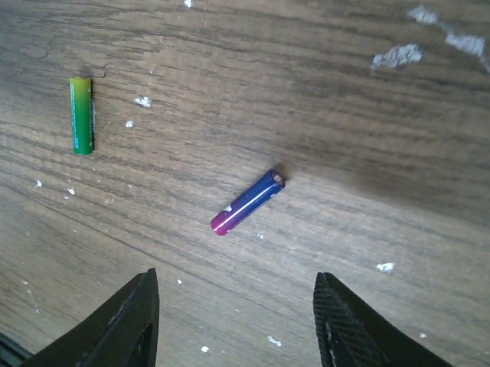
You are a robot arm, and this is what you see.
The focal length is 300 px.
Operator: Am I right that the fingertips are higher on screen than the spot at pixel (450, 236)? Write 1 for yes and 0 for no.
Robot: 0
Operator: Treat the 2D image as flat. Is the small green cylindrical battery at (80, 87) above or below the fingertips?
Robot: above
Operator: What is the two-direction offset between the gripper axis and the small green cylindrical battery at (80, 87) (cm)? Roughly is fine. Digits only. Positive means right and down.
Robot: -9, -5
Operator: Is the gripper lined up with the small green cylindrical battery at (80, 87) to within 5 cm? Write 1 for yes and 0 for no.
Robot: 0
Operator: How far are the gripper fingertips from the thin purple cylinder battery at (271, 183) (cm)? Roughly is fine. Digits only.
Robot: 5
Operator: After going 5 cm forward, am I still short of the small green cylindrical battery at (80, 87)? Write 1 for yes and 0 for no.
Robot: 1
